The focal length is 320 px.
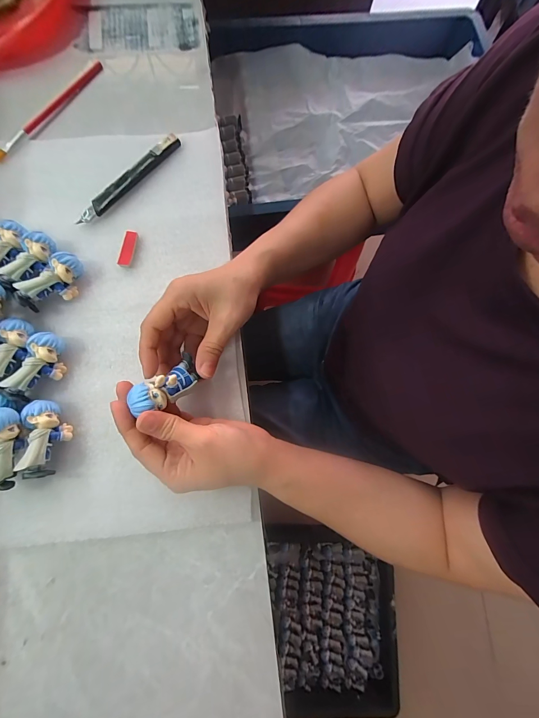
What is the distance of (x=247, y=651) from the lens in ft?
0.84

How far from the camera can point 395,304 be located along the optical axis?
297mm

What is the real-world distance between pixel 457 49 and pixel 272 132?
18.39 inches

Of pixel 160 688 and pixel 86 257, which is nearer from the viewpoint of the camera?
pixel 160 688

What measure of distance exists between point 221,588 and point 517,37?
45.3 cm

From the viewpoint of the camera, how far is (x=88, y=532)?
263mm

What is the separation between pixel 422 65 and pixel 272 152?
413 mm

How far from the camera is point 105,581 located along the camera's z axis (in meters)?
0.27

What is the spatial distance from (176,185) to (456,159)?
0.27 metres

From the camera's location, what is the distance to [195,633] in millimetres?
259

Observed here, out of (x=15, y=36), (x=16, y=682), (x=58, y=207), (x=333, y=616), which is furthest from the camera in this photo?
(x=333, y=616)

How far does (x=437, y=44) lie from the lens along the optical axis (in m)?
0.68

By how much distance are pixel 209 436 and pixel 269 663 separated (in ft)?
0.64

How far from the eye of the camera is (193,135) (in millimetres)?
355

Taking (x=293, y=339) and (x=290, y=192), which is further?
(x=290, y=192)

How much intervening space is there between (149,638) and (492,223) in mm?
399

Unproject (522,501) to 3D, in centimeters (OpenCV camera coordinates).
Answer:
(15.0, 8.4, 18.6)

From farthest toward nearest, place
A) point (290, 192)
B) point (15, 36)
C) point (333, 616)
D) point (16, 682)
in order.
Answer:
point (333, 616) > point (290, 192) > point (15, 36) > point (16, 682)

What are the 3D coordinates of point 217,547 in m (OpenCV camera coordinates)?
(-0.045, 0.163, 0.273)

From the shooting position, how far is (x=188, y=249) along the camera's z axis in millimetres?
329

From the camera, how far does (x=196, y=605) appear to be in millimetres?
263

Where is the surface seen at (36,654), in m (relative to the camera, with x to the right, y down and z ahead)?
(-0.185, 0.234, 0.250)
